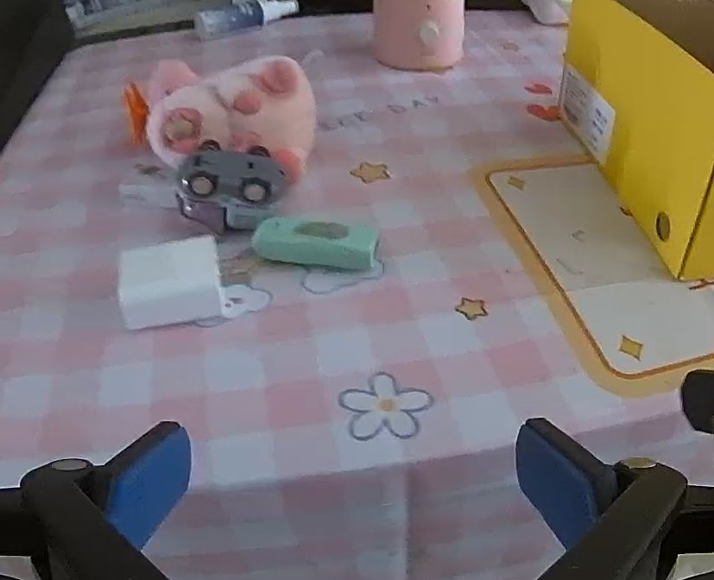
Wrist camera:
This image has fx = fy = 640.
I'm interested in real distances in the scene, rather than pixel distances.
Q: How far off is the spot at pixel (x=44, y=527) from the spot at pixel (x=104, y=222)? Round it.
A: approx. 34 cm
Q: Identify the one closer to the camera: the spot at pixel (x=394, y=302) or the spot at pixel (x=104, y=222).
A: the spot at pixel (x=394, y=302)
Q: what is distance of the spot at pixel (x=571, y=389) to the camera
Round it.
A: approx. 29 cm
